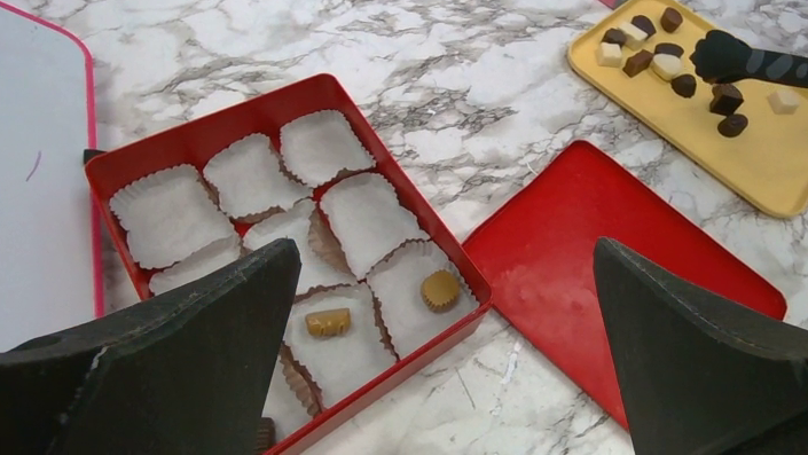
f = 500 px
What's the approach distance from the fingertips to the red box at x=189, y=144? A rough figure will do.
The red box at x=189, y=144 is 20 cm ahead.
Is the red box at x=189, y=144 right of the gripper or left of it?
I'm going with left.
